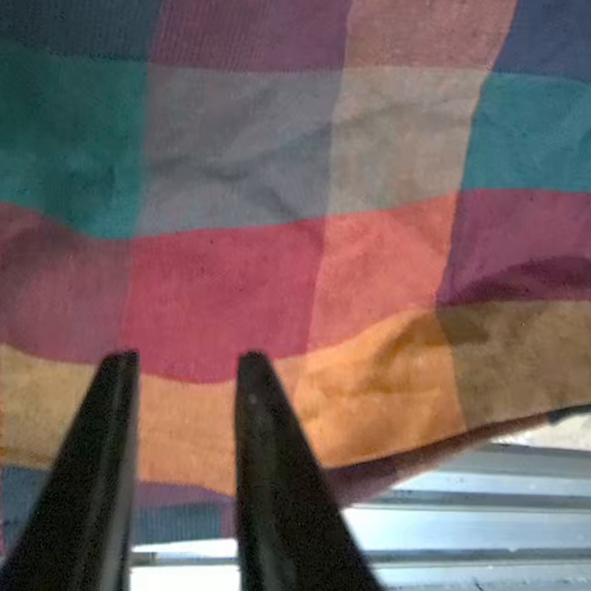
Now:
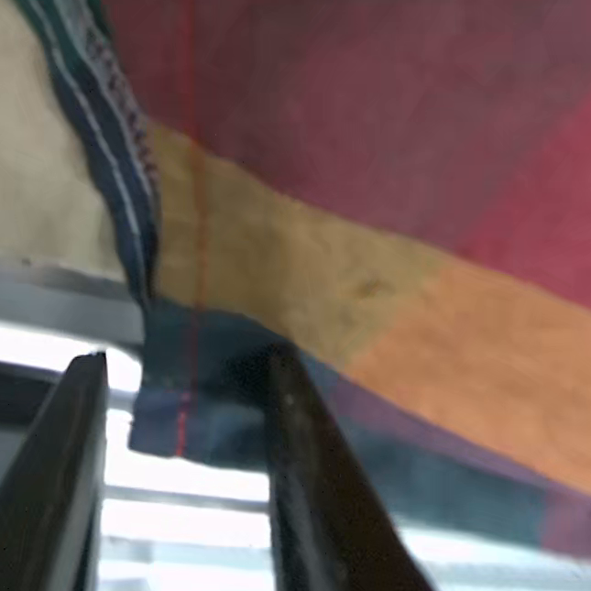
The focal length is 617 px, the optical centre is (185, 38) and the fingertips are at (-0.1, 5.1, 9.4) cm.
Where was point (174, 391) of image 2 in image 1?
out of view
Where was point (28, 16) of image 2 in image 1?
out of view
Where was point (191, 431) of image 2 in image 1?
[4, 499]
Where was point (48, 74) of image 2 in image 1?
out of view
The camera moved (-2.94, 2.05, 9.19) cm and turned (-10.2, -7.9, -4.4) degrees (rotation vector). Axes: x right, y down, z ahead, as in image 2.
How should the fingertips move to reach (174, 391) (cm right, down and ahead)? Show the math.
Match in image 1: out of view, so can't triangulate
Depth ~ 10.3 cm
Right of the camera ~ -0.2 cm
Down from the camera ~ 5.5 cm
Offset = (right, down, depth) - fingertips = (-0.2, 5.5, 10.3) - (-0.1, 5.1, 9.4) = (-0.1, 0.4, 0.9) cm
Would closing now pinch that exact spot? maybe
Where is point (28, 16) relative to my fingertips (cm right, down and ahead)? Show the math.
Match in image 1: out of view, so can't triangulate
Depth ~ 7.7 cm
Right of the camera = (x - centre x) * depth / focal length = (28 - 185) * 7.7 / 617 = -2.0 cm
Down from the camera = (y - centre y) * depth / focal length = (16 - 38) * 7.7 / 617 = -0.3 cm
Offset = (right, down, depth) - fingertips = (-2.0, -0.3, 7.7) - (-0.1, 5.1, 9.4) = (-1.9, -5.4, -1.7) cm
Would closing now pinch that exact spot? no
